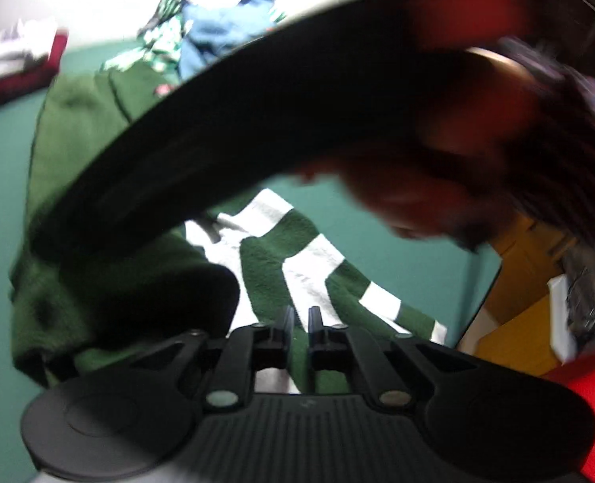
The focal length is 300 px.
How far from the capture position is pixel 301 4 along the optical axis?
2.155 ft

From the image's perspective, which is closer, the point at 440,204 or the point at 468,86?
the point at 468,86

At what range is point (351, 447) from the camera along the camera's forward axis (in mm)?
45

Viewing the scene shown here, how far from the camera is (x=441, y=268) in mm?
287

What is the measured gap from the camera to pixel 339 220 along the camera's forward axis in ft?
0.918

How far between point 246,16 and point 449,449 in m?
0.648

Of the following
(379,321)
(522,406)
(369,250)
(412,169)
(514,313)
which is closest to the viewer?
(522,406)

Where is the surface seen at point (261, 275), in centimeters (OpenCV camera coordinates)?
(-2.4, 2.3, 19.7)

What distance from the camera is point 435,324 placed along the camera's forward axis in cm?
21.4

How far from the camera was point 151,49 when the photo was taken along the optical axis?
382 millimetres

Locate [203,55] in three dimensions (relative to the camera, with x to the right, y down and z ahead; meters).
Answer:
(-0.155, -0.299, 0.393)

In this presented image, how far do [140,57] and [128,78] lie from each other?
0.134 meters

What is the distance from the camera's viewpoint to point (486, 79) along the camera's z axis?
5.9 cm

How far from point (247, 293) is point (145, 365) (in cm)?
11.4

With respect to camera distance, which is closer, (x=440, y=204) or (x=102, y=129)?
(x=440, y=204)

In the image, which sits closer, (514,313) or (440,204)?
(440,204)

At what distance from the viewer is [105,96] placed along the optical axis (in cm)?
26.7

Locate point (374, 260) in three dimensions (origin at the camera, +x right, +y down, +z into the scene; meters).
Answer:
(0.069, 0.017, 0.261)

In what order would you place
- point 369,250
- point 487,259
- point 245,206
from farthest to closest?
1. point 487,259
2. point 369,250
3. point 245,206

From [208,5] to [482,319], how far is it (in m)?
1.759

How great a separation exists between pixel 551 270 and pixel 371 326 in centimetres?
153.6

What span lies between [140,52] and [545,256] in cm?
174.6

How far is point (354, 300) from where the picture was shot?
204mm
